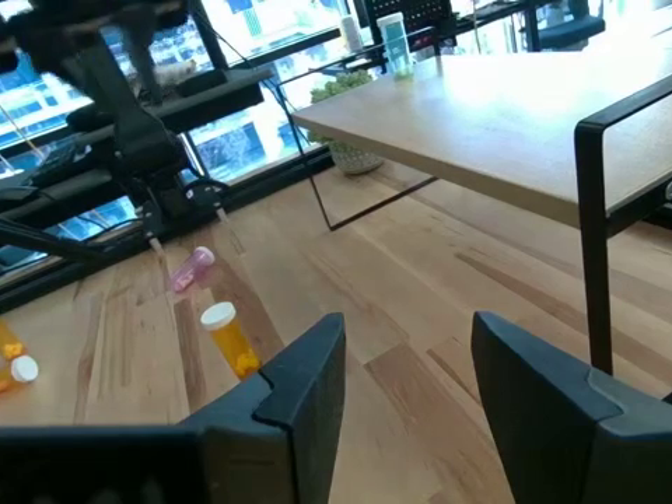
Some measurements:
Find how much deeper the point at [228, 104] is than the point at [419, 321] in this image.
0.697m
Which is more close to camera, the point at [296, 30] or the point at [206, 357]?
The point at [206, 357]
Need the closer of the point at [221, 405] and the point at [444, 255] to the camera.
The point at [221, 405]
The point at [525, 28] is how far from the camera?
2.953m
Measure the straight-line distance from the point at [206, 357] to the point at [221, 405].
0.375m
